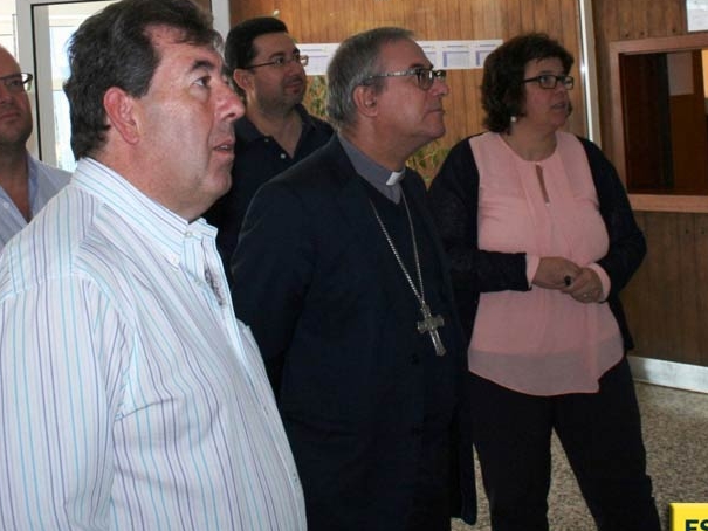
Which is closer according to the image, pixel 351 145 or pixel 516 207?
pixel 351 145

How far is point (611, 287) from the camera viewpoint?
2.90 metres

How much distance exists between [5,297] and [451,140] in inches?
196

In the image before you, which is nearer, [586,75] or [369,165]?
[369,165]

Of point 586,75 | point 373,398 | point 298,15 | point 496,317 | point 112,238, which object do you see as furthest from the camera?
point 586,75

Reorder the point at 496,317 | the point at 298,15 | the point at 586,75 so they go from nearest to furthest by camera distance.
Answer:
the point at 496,317 → the point at 298,15 → the point at 586,75

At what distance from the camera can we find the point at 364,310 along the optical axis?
2193 mm

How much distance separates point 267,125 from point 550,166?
95 cm

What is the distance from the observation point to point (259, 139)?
3.35 m

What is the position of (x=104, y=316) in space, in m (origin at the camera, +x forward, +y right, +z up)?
(1.20, -0.29, -0.06)

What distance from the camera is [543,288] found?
9.38 ft

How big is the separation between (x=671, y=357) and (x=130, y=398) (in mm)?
5419

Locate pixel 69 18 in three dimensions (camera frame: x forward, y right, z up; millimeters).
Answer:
(4622, -1292, 1125)

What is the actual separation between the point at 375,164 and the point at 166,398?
1236 millimetres

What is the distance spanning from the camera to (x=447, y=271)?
2.44 m

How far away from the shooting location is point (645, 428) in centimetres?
525

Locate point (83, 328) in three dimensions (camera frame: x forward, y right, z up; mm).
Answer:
(1186, -312, -72)

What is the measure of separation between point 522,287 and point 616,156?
12.3 feet

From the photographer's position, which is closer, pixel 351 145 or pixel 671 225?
pixel 351 145

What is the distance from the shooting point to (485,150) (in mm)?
2972

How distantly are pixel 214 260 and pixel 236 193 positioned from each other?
1834 mm

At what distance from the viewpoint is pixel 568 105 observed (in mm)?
3023

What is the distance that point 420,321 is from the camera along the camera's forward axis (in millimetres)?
2246
